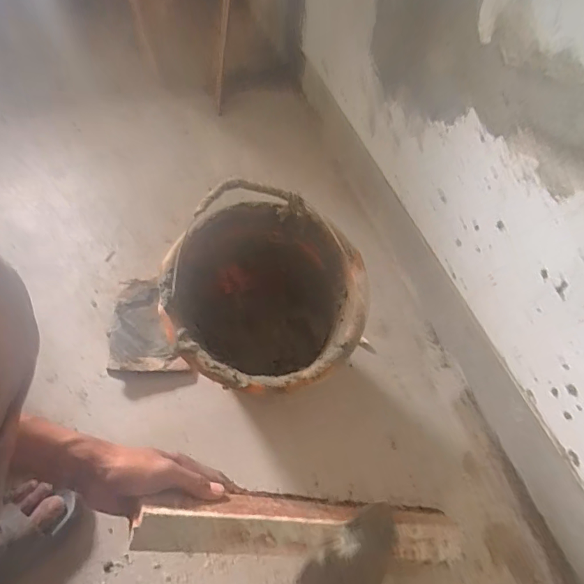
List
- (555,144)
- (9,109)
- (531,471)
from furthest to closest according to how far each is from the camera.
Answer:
(9,109)
(531,471)
(555,144)

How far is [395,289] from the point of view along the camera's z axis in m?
0.745

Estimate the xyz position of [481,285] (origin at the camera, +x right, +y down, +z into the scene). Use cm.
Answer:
(24.3, -0.9, 56.5)

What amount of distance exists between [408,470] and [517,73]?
47.0 cm

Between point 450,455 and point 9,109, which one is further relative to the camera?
point 9,109

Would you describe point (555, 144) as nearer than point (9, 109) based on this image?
Yes

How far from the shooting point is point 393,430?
0.580 metres

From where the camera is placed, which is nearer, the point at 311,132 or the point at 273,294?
the point at 273,294

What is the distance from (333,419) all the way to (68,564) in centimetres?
36.1

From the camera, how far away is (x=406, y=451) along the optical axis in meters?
0.566

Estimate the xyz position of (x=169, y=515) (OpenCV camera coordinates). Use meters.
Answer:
(-0.108, 0.197, 0.364)

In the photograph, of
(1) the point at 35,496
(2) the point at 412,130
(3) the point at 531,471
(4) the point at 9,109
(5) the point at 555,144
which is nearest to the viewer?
(5) the point at 555,144

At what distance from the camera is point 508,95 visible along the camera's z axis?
0.461m

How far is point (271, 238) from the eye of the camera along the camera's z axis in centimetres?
60.4

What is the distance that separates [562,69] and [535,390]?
0.335 metres

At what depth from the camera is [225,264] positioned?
61.8 cm

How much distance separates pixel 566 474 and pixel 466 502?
0.118 meters

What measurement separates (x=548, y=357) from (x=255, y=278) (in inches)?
14.94

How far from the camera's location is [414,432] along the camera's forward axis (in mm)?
583

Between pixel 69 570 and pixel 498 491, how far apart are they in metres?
0.526

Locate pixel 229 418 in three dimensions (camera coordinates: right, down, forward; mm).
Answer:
(-91, 179, 593)

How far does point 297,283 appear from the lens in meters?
0.643

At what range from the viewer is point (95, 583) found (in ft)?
1.505
